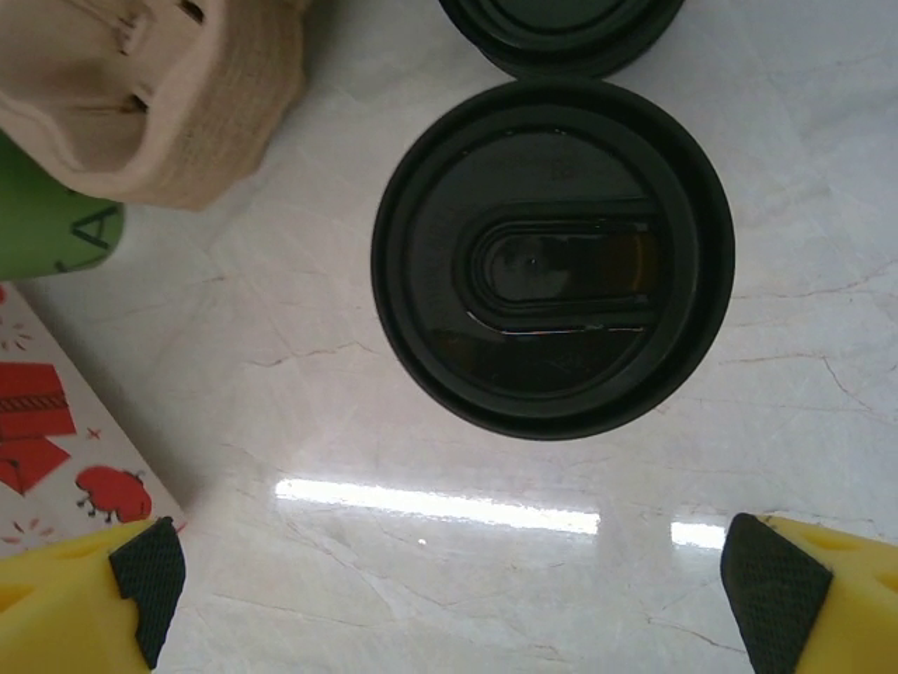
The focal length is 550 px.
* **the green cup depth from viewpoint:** 0.257 m
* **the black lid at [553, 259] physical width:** 0.086 m
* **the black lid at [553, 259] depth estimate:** 0.125 m
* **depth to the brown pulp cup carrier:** 0.232 m
